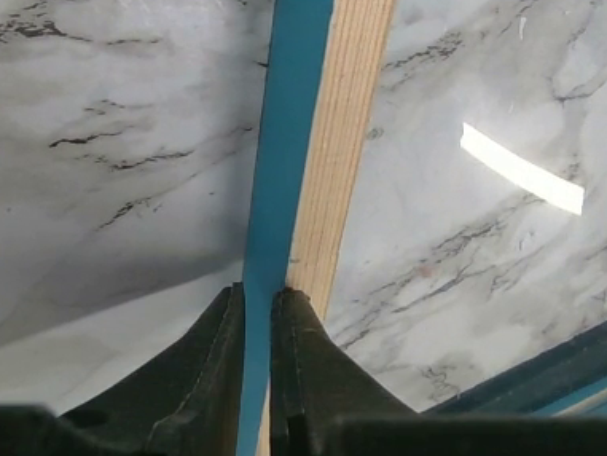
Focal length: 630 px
Measured from the camera, the surface at (561, 77) is 19.1 cm away.
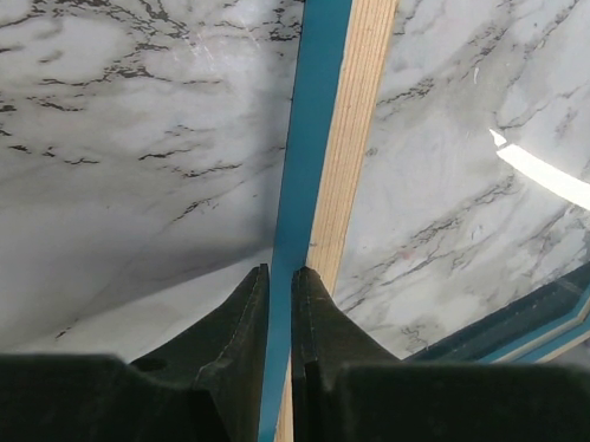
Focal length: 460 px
Measured from the camera, the surface at (0, 71) is 9.4 cm away.
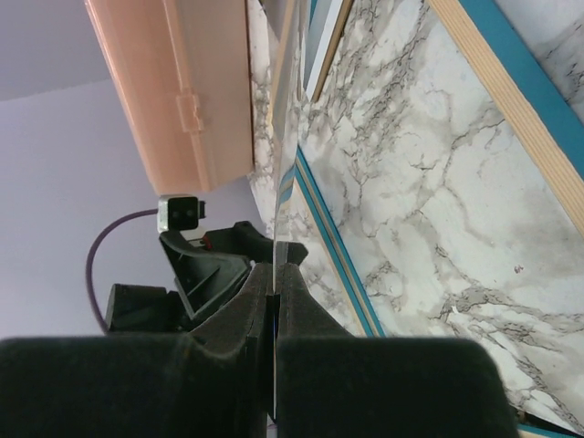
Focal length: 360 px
Measured from the camera, the surface at (219, 213) is 91.8 cm away.
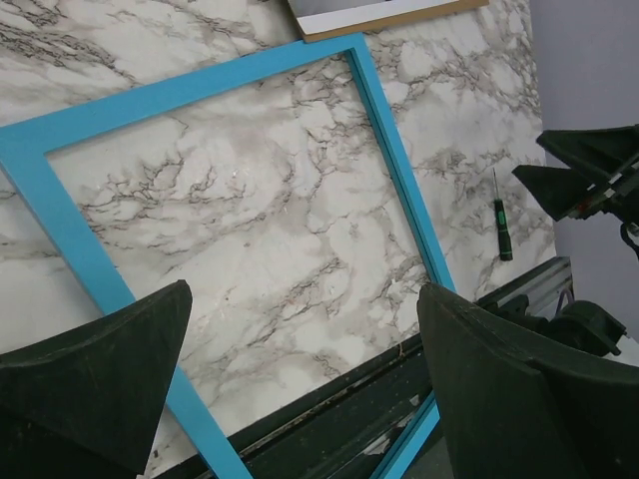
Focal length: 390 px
Measured from the camera, the surface at (48, 190) is 23.0 cm away.
